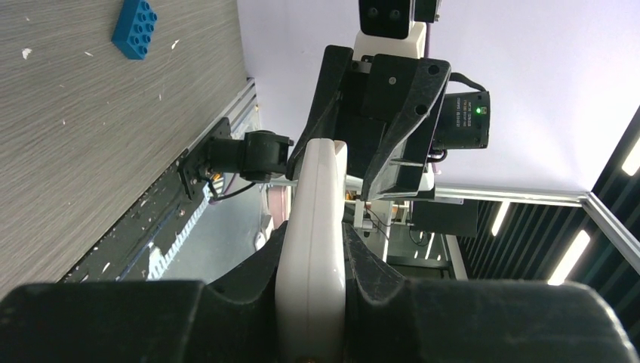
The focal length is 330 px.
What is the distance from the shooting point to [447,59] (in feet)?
2.434

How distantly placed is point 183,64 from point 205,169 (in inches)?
6.98

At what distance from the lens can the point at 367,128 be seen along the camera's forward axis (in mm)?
269

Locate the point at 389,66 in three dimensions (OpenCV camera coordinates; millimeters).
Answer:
(55, -91, 256)

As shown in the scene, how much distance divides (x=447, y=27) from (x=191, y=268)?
71.2 centimetres

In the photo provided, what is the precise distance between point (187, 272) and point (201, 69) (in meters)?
0.352

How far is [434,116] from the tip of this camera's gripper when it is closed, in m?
0.147

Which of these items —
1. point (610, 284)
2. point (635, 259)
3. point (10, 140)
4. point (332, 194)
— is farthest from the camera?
point (610, 284)

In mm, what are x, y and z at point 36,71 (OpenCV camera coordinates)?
(-242, -95, 276)

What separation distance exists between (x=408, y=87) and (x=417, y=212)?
922 millimetres

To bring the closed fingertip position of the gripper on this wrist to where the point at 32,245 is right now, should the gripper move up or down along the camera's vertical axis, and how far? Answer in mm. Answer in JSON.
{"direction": "down", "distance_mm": 37}

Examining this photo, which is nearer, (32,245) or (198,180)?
(32,245)

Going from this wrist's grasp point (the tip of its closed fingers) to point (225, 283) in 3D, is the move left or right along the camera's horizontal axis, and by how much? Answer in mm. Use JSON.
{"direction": "left", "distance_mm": 19}

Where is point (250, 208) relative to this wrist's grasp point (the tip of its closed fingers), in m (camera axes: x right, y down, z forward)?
(-0.184, 0.051, 0.727)

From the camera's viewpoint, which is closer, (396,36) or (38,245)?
(396,36)

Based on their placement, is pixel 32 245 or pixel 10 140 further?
pixel 32 245

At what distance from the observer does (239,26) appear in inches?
28.34

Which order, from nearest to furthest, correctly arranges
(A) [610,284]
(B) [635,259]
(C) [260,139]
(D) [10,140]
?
(D) [10,140]
(C) [260,139]
(B) [635,259]
(A) [610,284]

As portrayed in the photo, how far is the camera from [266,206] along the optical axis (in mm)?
1033

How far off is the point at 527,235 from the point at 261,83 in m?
3.635

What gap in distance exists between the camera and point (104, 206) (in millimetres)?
362

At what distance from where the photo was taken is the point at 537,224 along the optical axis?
10.793ft

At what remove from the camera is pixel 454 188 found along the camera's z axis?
94.0 cm

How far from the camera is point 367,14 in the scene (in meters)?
0.259

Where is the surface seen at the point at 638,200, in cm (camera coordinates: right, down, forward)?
(209.8, 12.1, 212.7)

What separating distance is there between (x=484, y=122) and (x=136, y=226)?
16.69 inches

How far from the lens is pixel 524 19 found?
26.62 inches
